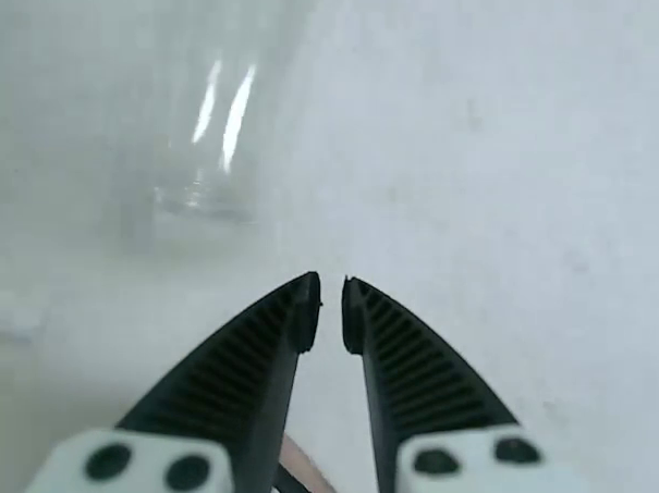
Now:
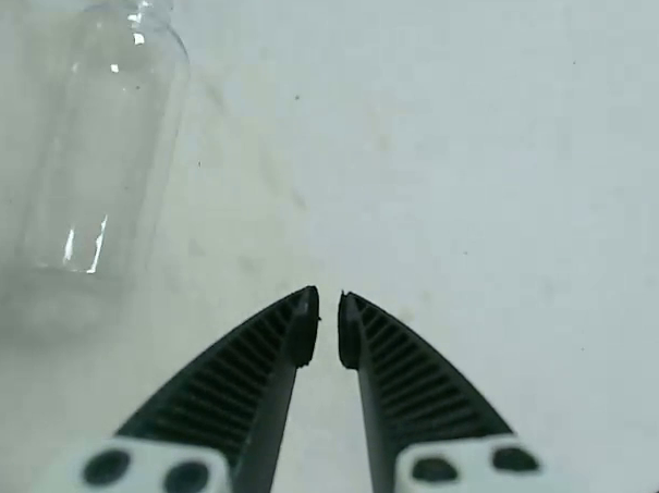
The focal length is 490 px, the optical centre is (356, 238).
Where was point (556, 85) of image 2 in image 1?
out of view
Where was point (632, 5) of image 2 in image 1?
out of view
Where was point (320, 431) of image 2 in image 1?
hidden
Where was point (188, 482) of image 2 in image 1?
on the gripper
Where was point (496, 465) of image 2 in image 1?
on the gripper
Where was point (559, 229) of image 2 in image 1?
out of view
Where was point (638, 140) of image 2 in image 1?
out of view
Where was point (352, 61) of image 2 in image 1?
out of view
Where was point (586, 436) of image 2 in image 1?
out of view
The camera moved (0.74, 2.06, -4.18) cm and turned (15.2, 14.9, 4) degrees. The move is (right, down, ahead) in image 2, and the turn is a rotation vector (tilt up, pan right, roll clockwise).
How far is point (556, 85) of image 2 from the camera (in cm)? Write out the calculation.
In image 1: out of view, so can't triangulate
Depth ≈ 26.3 cm
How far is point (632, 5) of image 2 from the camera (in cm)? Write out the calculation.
In image 1: out of view, so can't triangulate
Depth ≈ 28.7 cm
